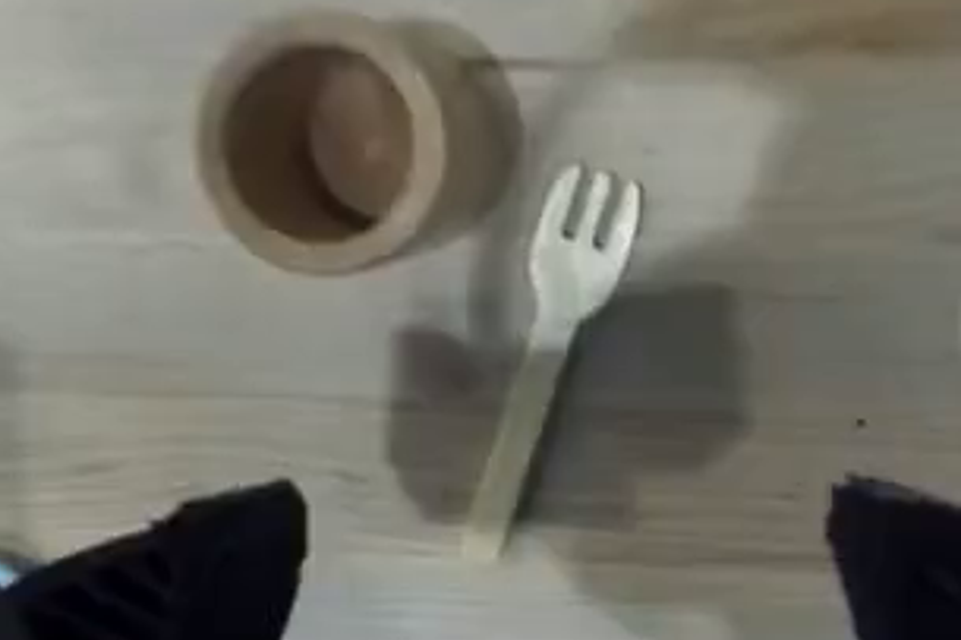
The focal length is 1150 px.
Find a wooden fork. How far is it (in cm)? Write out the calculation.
Position in the image: (549, 351)
Endpoints: (477, 556), (606, 170)
Apparent size = sqrt((606 - 477)^2 + (556 - 170)^2) = 407 px
Real size ≈ 11.3 cm
Distance = focal length * real size / apparent size = 1150 * 11.3 / 407 = 31.9 cm
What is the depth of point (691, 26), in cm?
29.4
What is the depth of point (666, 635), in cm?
32.8
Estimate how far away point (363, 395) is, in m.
0.326
